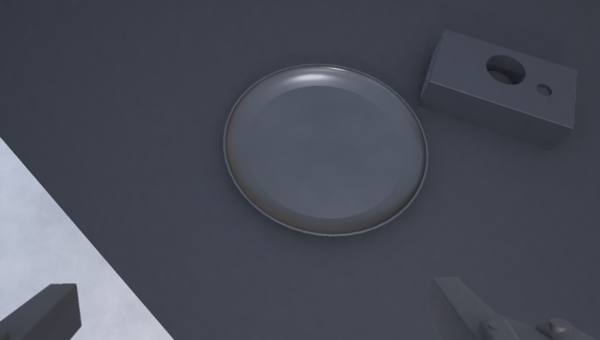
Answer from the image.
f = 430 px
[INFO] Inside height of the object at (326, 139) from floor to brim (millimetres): 10
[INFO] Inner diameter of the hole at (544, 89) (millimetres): 14
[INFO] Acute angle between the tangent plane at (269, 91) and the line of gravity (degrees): 69
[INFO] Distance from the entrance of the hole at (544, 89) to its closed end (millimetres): 4
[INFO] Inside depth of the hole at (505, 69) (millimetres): 21
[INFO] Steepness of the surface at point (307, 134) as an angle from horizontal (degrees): 0
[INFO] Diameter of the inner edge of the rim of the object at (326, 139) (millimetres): 166
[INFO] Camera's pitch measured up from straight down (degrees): 30
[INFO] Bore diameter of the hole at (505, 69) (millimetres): 36
